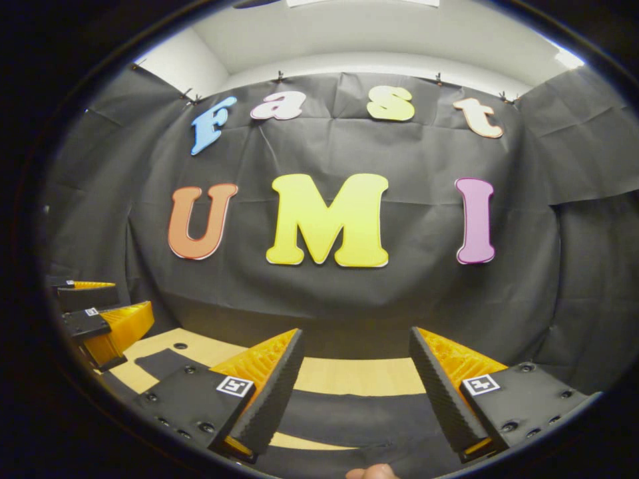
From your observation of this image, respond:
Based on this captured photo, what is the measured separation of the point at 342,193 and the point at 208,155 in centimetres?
52.1

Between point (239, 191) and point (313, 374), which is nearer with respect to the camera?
point (313, 374)

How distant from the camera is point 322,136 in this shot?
68.4 centimetres

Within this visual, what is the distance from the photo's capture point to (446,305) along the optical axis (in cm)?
61.1

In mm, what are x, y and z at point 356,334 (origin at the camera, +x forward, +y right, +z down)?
(628, 109, 351)

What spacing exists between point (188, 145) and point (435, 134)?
3.202 feet

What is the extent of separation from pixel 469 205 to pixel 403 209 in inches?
9.95

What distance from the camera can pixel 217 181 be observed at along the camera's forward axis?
66.1 centimetres

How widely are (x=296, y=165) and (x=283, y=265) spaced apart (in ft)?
1.192

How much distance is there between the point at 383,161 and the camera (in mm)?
684

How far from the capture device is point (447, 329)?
0.601 meters

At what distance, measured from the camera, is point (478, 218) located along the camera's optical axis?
0.602 m

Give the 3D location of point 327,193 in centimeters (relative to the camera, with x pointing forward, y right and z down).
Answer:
(67.7, 2.4, -16.5)

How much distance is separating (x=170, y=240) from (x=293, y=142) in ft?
1.856

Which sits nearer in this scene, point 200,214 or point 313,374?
point 313,374

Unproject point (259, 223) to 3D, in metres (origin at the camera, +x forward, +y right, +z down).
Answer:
(0.654, -0.189, -0.057)

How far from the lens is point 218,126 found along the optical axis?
0.646 m

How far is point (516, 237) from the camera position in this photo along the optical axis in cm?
56.6

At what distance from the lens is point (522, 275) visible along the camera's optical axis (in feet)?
1.787

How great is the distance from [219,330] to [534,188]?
56.21 inches

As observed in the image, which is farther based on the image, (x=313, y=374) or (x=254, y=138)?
(x=254, y=138)
